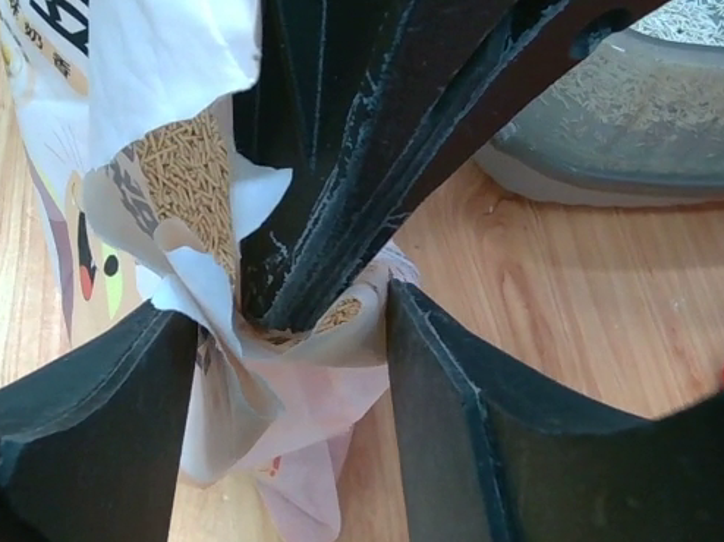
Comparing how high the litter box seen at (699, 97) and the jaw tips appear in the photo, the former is higher.
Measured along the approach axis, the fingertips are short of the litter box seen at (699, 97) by 12.3 centimetres.
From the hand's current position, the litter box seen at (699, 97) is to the right.
